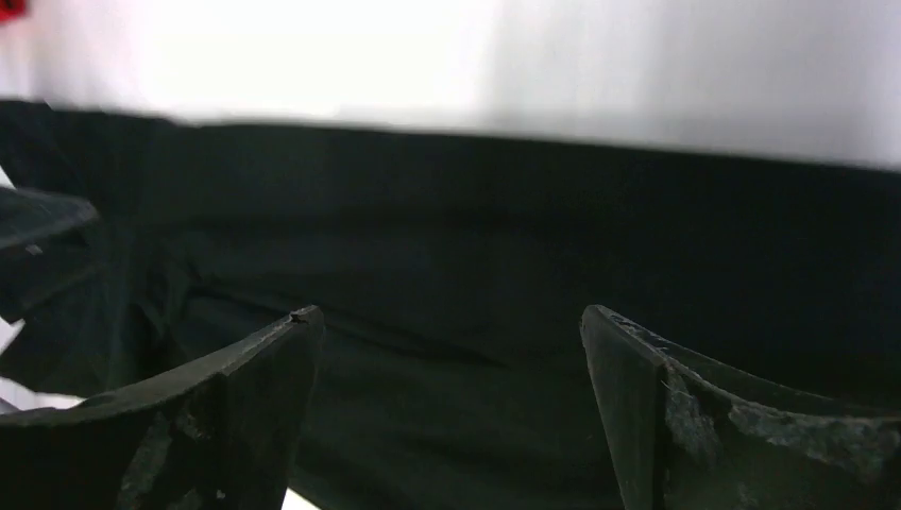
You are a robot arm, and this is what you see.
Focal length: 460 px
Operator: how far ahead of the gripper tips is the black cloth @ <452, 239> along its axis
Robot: 0.068 m.
